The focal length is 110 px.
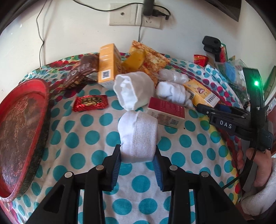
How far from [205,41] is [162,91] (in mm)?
348

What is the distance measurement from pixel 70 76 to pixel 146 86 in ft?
0.515

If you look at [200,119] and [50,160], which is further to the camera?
[200,119]

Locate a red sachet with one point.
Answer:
[90, 103]

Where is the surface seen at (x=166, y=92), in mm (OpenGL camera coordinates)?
(50, 34, -183)

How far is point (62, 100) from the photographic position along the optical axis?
0.187m

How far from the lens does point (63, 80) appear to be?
0.231 meters

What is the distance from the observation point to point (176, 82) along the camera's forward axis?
23.0 cm

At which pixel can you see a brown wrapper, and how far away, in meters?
(80, 72), 0.169 meters

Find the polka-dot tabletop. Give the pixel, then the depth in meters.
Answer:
(90, 138), 0.147 meters

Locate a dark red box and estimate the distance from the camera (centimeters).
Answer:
[166, 112], 15.7 centimeters

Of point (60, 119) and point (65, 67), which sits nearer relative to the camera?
point (60, 119)

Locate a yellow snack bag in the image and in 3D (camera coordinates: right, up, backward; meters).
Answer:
(146, 56), at (0.022, 0.136, -0.235)

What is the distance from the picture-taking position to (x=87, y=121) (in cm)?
16.3

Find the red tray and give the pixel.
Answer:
[20, 127]

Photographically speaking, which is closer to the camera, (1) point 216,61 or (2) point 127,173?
(2) point 127,173

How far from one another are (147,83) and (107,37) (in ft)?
0.859

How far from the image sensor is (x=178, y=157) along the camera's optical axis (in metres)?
0.142

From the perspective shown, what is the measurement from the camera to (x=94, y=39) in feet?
0.920

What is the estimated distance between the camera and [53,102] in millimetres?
181

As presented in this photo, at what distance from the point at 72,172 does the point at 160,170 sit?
0.221 feet

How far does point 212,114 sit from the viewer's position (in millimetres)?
137

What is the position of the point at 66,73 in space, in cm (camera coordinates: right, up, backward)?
(-21.4, 12.1, -25.2)
